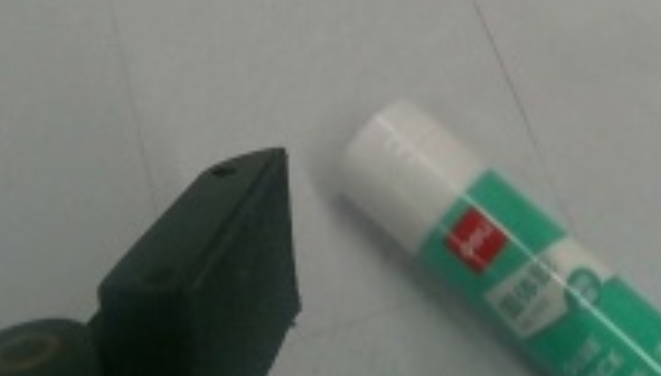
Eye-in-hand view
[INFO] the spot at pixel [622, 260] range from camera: 0.17 m
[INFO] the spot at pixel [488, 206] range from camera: 0.15 m
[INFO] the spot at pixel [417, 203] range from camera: 0.15 m
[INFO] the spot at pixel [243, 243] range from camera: 0.09 m
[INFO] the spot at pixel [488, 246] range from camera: 0.15 m
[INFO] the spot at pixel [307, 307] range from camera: 0.17 m
